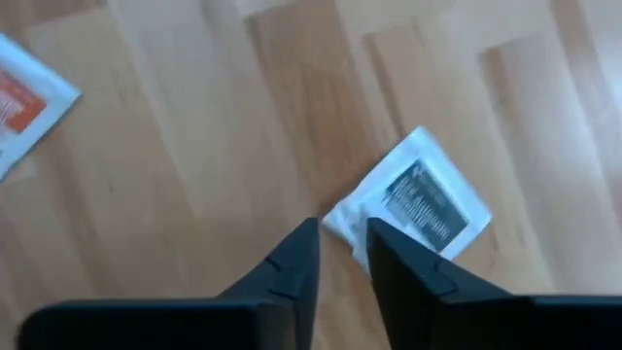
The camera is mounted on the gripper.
<question>Depth reading at the spot at pixel [575, 111] in mm?</question>
<answer>148</answer>
<question>Depth estimate for the packet at [423, 199], please. Give it in mm.</question>
<answer>136</answer>
<question>How far are the spot at pixel [407, 40] and the packet at [423, 199] from each other in mm?</question>
<answer>69</answer>
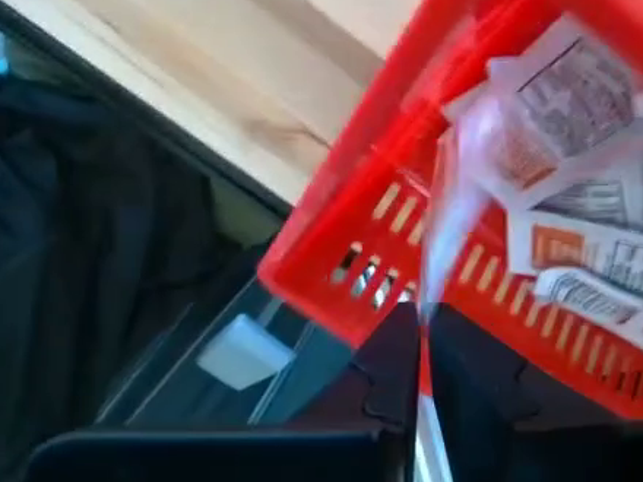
<question>Depth reading at the corner basket at [389, 253] in mm?</question>
<answer>153</answer>
<question>Depth estimate for the spot at pixel [41, 192], please. Give it in mm.</question>
<answer>571</answer>
<question>How far are the spot at pixel [558, 341] and the corner basket at [389, 253] from each other in mm?</question>
<answer>68</answer>
